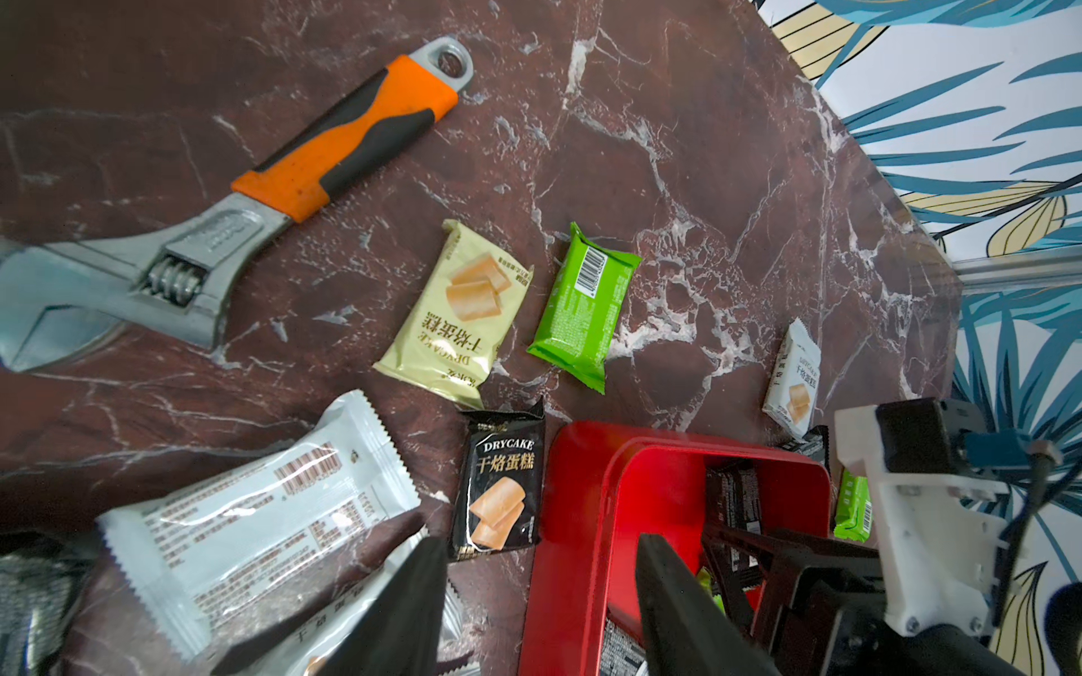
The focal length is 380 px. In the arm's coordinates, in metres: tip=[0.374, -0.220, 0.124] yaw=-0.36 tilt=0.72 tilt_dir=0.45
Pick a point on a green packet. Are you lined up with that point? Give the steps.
Green packet: at (572, 339)
Spot straight below the gripper: (428, 452)
Offset right in the image ~ 0.074 m
Offset up in the image ~ 0.053 m
Image right, in the arm's axes = (cos(yaw), sin(yaw)) = (cos(-0.36), sin(-0.36)) = (0.936, -0.352)
Image up, in the arm's axes = (-sin(yaw), cos(yaw)) = (0.352, 0.936)
Move = offset right * image right + offset up * image up = 0.074 * (0.936, -0.352) + 0.053 * (0.352, 0.936) = (0.088, 0.024) m
Target = tip + move = (0.374, -0.220) + (0.088, 0.024) = (0.462, -0.196) m
Length of the move = sqrt(0.088**2 + 0.024**2) = 0.091 m
Lined up (within 0.02 m)? 0.091 >= 0.02, so no
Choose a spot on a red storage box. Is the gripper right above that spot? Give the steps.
Red storage box: at (629, 458)
Spot straight below the gripper: (428, 452)
Offset right in the image ~ 0.073 m
Offset up in the image ~ 0.001 m
Image right, in the arm's axes = (cos(yaw), sin(yaw)) = (cos(-0.36), sin(-0.36)) = (0.936, -0.352)
Image up, in the arm's axes = (-sin(yaw), cos(yaw)) = (0.352, 0.936)
Move = offset right * image right + offset up * image up = 0.073 * (0.936, -0.352) + 0.001 * (0.352, 0.936) = (0.069, -0.025) m
Target = tip + move = (0.374, -0.220) + (0.069, -0.025) = (0.443, -0.245) m
Length of the move = sqrt(0.069**2 + (-0.025)**2) = 0.073 m
Lined up (within 0.02 m)? 0.073 >= 0.02, so no
